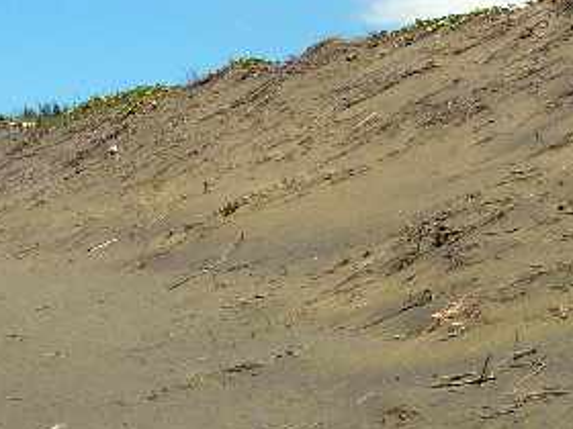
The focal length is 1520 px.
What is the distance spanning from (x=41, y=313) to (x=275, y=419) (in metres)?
3.65

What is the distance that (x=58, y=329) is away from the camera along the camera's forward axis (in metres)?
9.10

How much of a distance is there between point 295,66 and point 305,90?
1.36 metres

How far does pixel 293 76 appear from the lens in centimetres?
1571

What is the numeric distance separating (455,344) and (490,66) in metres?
6.08

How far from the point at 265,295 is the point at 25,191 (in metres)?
7.04

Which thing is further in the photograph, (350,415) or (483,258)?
(483,258)

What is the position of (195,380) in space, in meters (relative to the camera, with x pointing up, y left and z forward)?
(-0.80, 0.44, 7.30)

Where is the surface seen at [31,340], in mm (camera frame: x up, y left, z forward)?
(-747, 1510, 8924)

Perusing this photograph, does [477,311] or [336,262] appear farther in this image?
[336,262]

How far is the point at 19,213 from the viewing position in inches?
571

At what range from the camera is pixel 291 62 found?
54.4ft

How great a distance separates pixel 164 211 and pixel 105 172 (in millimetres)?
2696

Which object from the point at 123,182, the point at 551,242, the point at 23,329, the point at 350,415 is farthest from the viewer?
the point at 123,182

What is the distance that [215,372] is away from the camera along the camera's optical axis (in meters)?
7.39

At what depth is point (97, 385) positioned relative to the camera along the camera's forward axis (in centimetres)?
756

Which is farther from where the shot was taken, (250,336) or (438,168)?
(438,168)

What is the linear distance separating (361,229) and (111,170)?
579 centimetres

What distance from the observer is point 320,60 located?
630 inches

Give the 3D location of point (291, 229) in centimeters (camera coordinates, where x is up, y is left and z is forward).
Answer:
(-10, -3, 1027)

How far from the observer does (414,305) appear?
7664 millimetres

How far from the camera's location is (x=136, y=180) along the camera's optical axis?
14.0m

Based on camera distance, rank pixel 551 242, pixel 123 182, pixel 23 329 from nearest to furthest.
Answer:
pixel 551 242 < pixel 23 329 < pixel 123 182
